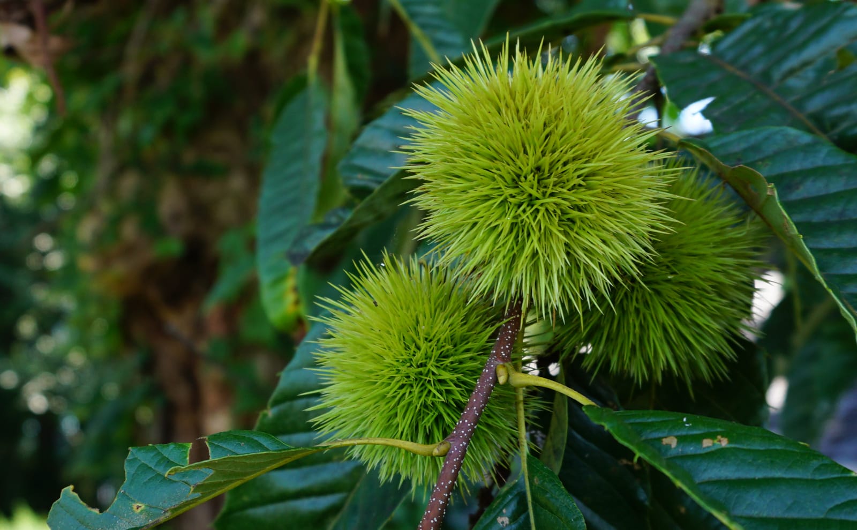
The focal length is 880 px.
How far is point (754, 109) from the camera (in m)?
0.239
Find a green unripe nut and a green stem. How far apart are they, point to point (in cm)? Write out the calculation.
Green unripe nut: at (535, 178), depth ≈ 19.1 cm
Green stem: at (395, 443), depth ≈ 18.5 cm
Offset in the image plane ≈ 6.4 cm
Depth offset = 19.1 - 18.5 = 0.6 cm
Distance = sqrt(offset in the image plane^2 + depth offset^2) = sqrt(6.4^2 + 0.6^2) = 6.4 cm
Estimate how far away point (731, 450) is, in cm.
17.7
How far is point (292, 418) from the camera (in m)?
0.241
